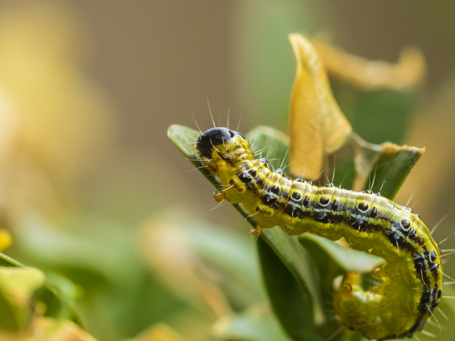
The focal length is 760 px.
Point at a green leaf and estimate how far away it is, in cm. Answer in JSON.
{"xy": [276, 274], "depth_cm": 5.9}
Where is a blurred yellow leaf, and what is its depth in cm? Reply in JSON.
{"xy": [313, 113], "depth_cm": 6.1}
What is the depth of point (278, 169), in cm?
6.7
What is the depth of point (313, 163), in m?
0.065
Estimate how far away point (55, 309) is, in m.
0.059
